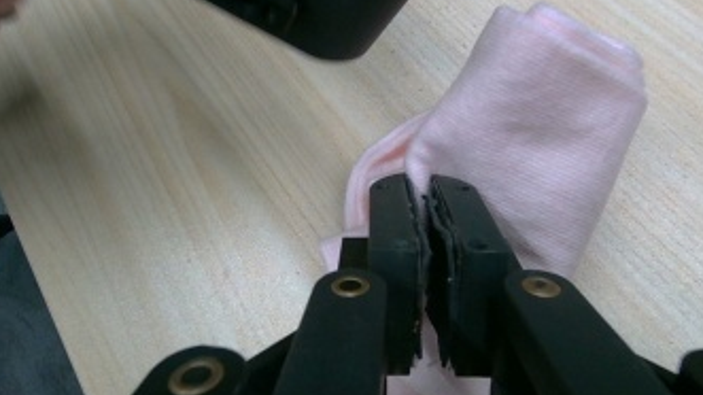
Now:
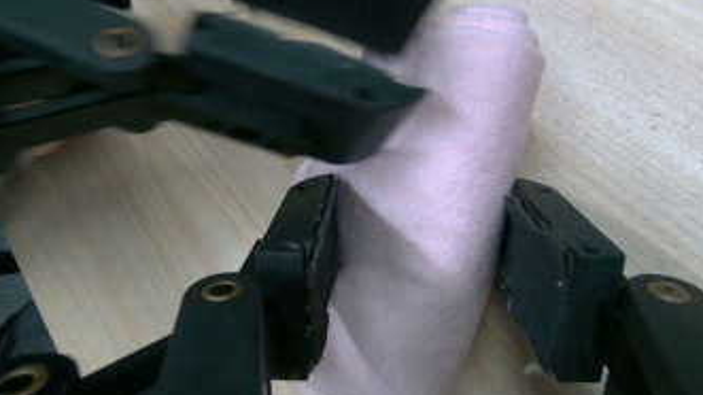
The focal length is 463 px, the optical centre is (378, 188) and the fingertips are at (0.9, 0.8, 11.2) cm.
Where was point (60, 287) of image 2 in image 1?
[58, 240]
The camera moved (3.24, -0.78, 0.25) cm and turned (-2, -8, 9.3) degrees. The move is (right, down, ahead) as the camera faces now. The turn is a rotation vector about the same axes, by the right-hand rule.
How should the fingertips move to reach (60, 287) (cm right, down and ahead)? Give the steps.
Match in image 1: (58, 240)
Lens distortion: small
With the camera's turn undone = (58, 240) rotated by (2, 8, -9.3) degrees = (157, 262)
Parallax in x = 157 − 60 = 97 px
Pixels from centre = 157 − 378 = -221 px
Depth = (focal length × move right − pixels from centre × move ahead) ÷ parallax = (463 × 3.24 − (-221) × 0.25) ÷ 97 = (1500.12 − (-55.25)) ÷ 97 = 1555.37 ÷ 97 = 16.0 cm
Right of the camera ≈ -11.1 cm
Down from the camera ≈ 3.5 cm
Offset = (right, down, depth) − fingertips = (-11.1, 3.5, 16.0) − (0.9, 0.8, 11.2) = (-12.0, 2.7, 4.8) cm
Between the fingers? no
